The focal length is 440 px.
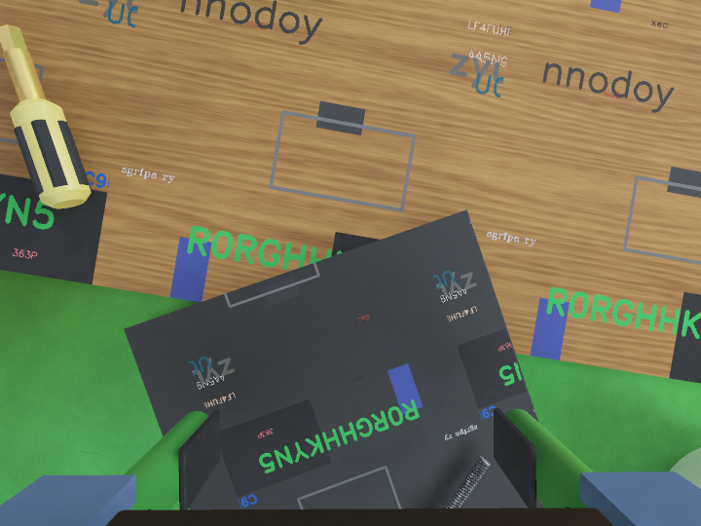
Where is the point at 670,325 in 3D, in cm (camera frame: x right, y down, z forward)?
(14.3, 2.8, 19.8)

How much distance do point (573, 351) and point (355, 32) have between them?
0.169m

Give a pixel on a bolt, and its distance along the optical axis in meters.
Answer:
(468, 484), 0.173 meters

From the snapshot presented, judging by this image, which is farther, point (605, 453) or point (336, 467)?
point (605, 453)

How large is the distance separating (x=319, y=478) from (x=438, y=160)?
0.142 meters

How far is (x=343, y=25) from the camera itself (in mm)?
190

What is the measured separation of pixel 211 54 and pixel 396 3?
82mm

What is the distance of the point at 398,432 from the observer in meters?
0.179

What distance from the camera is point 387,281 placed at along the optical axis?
0.585 feet

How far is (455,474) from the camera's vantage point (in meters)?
0.181

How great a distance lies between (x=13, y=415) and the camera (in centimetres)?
18.8

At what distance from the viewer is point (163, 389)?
0.573ft

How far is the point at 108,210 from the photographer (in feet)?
0.610

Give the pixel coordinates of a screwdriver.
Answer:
[43, 131]

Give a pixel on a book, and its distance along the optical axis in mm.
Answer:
(347, 378), 178 mm

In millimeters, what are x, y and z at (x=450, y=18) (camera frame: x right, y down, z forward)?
(43, -106, 192)

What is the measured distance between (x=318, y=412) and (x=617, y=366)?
0.440 ft

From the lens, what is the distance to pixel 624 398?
0.657ft
